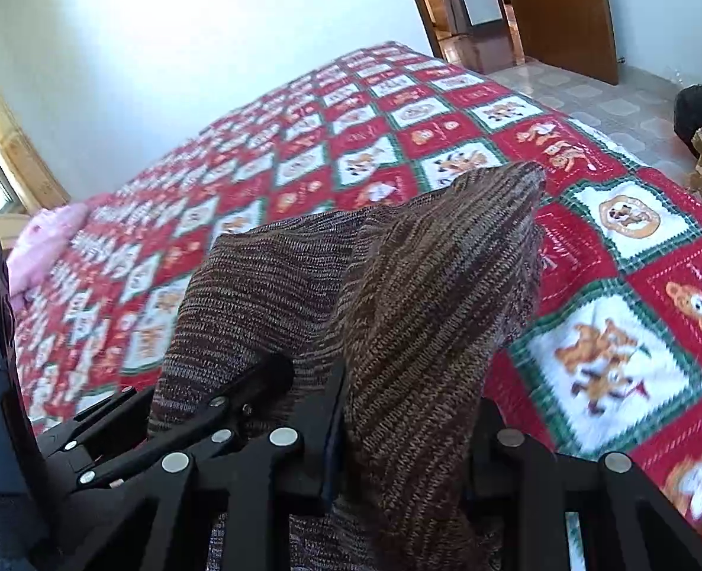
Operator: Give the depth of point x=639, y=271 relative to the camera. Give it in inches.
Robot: 7.0 in.
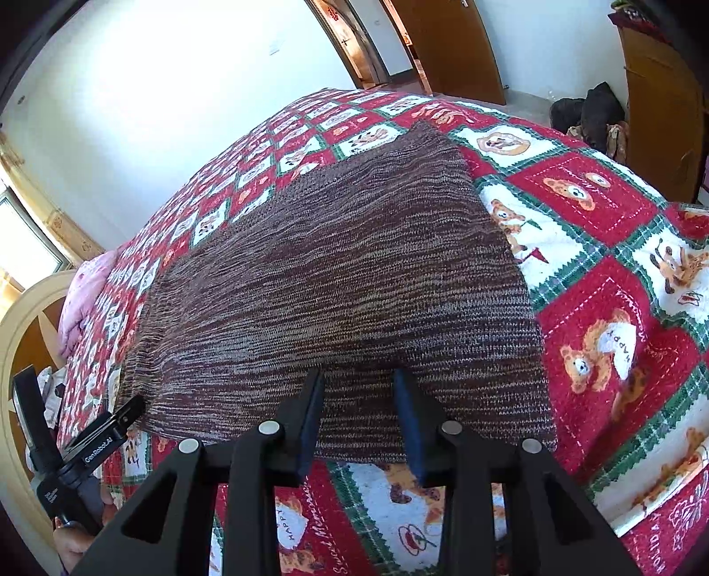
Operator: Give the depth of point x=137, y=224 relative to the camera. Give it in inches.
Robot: 68.5 in.
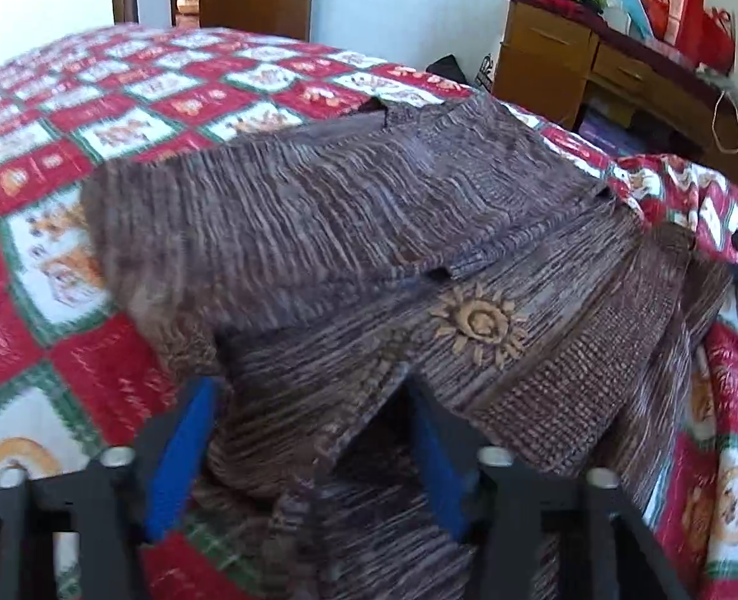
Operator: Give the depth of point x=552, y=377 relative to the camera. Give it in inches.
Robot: 6.9 in.
